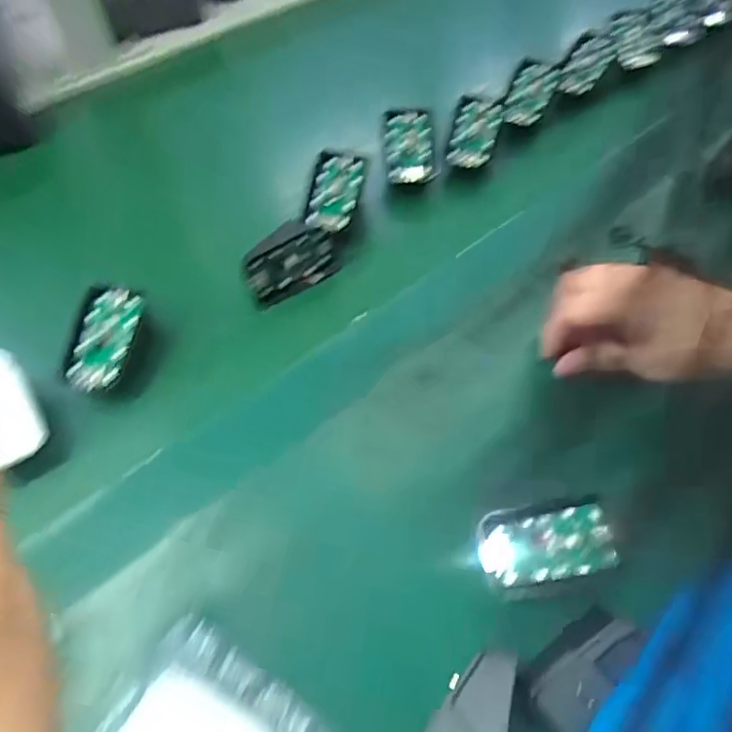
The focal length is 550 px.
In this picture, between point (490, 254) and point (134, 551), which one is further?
point (490, 254)

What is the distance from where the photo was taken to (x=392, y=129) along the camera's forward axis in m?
0.468

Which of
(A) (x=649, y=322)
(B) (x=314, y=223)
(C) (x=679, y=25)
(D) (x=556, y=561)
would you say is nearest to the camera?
(D) (x=556, y=561)

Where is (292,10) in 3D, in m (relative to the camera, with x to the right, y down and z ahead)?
(-0.083, -0.406, 0.632)

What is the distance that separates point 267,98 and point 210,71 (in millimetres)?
93

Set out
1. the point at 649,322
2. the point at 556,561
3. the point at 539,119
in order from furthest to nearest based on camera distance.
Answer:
the point at 539,119, the point at 649,322, the point at 556,561

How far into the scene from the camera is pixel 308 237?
40.5cm

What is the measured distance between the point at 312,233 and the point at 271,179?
0.474 meters

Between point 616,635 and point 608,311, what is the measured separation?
17.8cm

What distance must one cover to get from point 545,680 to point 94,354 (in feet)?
1.068

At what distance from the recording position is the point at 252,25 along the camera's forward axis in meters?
0.613

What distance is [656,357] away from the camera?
32.5 cm

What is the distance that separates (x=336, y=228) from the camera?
0.423 metres

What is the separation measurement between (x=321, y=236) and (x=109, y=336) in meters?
0.162

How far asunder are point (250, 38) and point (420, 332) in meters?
0.435

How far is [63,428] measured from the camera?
13.91 inches

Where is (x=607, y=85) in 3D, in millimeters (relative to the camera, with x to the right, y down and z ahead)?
(238, -276, 545)

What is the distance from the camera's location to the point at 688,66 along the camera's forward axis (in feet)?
1.878

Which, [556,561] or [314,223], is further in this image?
[314,223]

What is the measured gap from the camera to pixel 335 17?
2.236 ft

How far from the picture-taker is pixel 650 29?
57.1cm

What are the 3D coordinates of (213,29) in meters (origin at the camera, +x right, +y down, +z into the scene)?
(-0.164, -0.364, 0.599)
